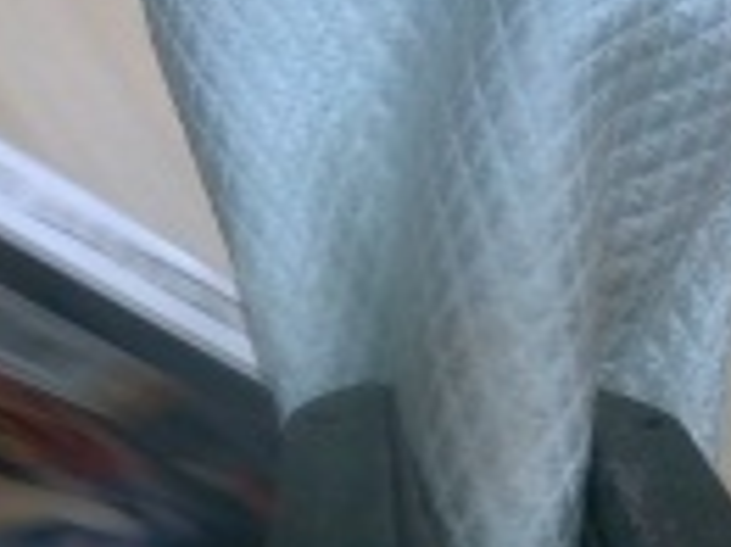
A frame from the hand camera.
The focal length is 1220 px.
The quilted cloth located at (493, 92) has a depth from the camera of nine centimetres.
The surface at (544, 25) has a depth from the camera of nine centimetres.
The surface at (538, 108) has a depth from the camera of nine centimetres.
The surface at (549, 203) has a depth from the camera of nine centimetres.
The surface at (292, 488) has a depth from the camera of eight centimetres.
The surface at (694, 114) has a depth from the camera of nine centimetres.
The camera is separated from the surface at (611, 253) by nine centimetres.
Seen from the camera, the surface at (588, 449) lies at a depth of nine centimetres.
